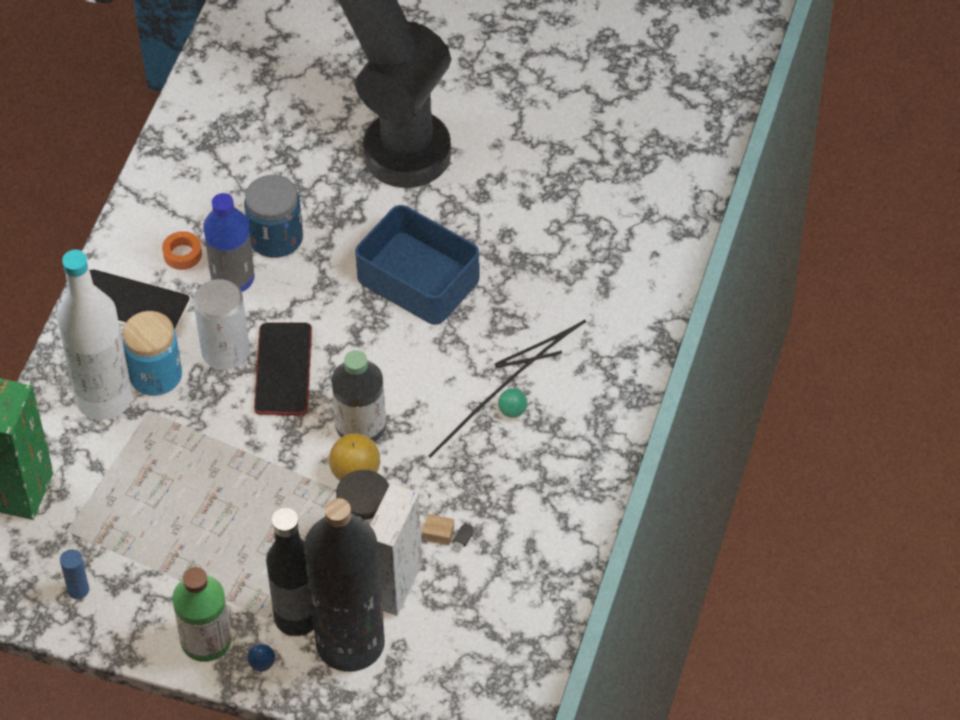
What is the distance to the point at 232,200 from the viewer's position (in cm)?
375.5

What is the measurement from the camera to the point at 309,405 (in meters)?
3.764

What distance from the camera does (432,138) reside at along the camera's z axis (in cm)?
397.6

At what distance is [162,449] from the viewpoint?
3.725 meters

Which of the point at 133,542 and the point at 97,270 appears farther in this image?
the point at 97,270

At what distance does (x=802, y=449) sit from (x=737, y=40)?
931 millimetres

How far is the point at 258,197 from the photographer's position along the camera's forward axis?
12.609 feet

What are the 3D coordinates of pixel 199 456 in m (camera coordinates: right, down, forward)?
(-0.370, 0.127, 3.718)

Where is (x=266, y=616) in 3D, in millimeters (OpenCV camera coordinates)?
(-271, 325, 3576)

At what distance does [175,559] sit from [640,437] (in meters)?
0.631

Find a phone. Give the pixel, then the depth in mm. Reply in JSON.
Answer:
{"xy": [283, 369], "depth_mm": 3788}

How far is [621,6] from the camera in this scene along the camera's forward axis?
4.172 metres

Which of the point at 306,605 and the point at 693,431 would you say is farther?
the point at 693,431

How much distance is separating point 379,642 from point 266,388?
436 millimetres

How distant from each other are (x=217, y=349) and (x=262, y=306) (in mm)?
130

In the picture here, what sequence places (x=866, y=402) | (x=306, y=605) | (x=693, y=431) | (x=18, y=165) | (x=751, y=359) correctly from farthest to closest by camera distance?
(x=18, y=165)
(x=866, y=402)
(x=751, y=359)
(x=693, y=431)
(x=306, y=605)

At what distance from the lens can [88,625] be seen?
357.2cm

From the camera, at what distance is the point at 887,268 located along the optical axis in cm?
502.5
